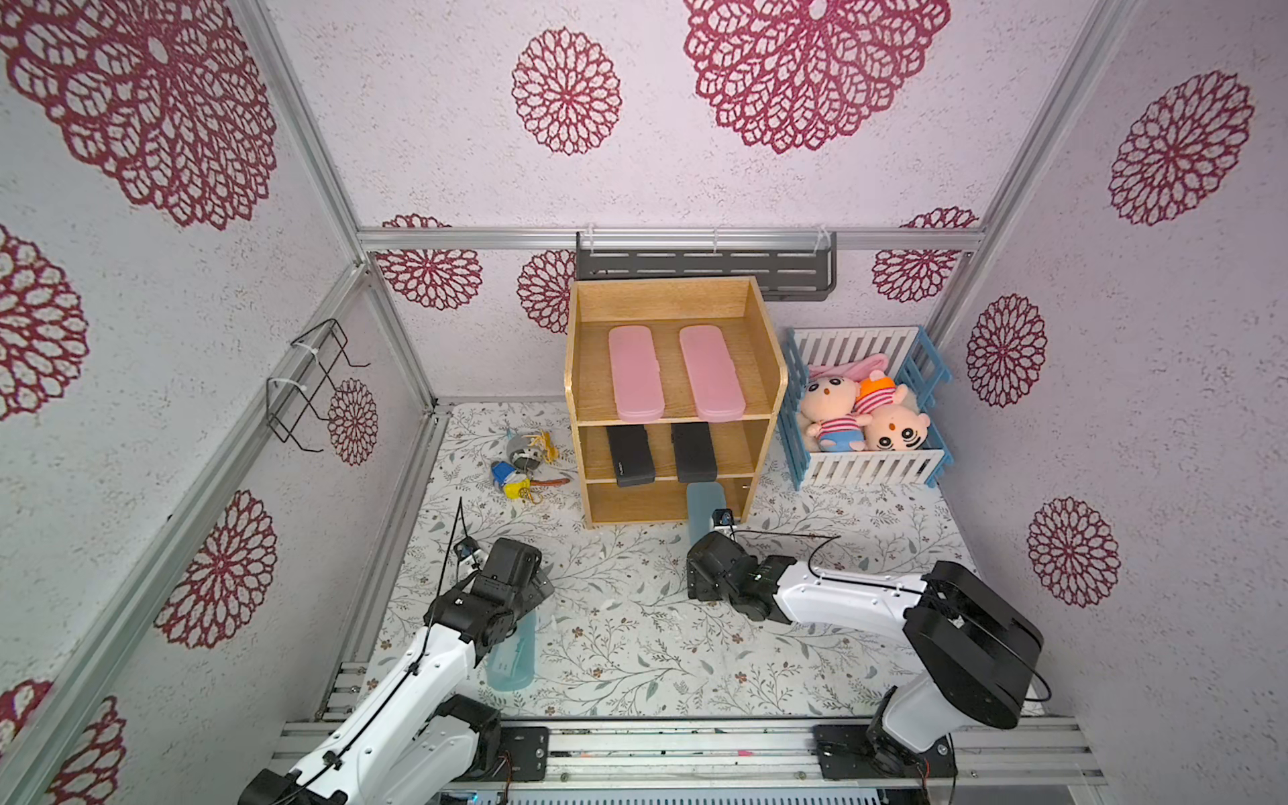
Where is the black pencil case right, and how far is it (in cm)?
(696, 437), 92.5 cm
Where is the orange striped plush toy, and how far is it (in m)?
(890, 421), 1.015 m
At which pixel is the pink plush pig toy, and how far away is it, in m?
(828, 396), 1.031 m
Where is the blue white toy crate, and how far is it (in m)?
(917, 363), 1.154 m
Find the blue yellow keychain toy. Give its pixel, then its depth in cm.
(516, 485), 103.2 cm
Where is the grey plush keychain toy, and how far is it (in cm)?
(524, 457), 105.7 cm
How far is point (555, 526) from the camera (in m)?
1.017
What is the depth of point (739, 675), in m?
0.829
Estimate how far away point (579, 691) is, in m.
0.821
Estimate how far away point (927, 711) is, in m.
0.568
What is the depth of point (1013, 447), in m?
0.918
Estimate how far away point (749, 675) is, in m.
0.832
